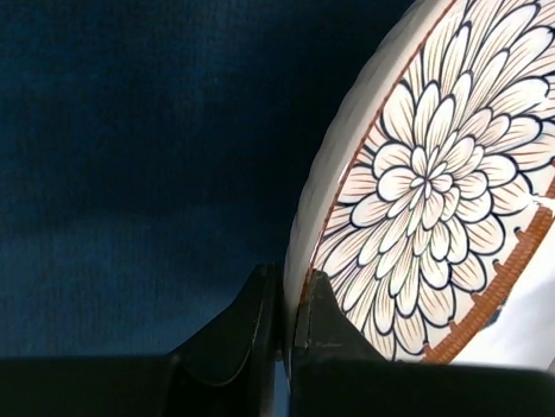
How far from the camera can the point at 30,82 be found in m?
0.117

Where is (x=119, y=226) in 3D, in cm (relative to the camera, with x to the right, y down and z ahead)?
(-4.9, 0.6, 14.9)

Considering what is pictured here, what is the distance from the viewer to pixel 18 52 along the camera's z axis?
0.372ft

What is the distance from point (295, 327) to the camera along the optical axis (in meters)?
0.099

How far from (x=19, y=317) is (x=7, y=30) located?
8.2 centimetres

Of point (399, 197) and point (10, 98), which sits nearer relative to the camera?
point (10, 98)

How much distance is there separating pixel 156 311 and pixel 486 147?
0.524 feet

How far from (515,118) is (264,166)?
0.393 feet

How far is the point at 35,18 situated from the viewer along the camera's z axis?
0.368 ft

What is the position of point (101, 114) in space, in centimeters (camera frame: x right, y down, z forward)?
(-4.7, -2.5, 13.0)

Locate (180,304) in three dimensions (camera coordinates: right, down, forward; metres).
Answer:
(-0.037, 0.037, 0.178)

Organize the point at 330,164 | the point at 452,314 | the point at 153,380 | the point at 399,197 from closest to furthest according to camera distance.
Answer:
the point at 153,380, the point at 330,164, the point at 399,197, the point at 452,314

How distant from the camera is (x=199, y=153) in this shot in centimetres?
15.4

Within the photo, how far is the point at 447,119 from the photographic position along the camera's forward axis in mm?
183

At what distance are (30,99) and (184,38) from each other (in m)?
0.043

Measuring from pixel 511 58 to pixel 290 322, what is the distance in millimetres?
145

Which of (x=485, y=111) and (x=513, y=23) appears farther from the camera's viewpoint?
(x=485, y=111)

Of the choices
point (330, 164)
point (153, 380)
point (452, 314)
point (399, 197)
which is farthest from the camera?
point (452, 314)

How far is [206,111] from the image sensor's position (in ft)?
0.485

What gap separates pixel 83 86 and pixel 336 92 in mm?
89

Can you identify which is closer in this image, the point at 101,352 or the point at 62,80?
the point at 62,80

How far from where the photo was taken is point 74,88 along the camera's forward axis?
4.87 inches

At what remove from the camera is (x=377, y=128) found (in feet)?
0.518
